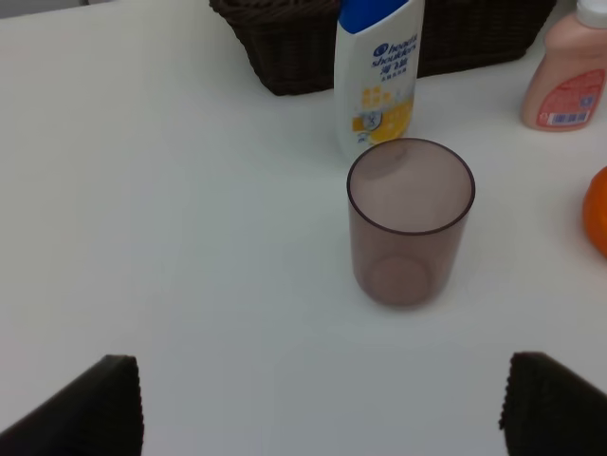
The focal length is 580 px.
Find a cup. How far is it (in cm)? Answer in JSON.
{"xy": [409, 220], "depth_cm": 36.8}
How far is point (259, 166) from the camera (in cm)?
47.0
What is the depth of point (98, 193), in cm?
46.1
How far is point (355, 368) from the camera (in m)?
0.37
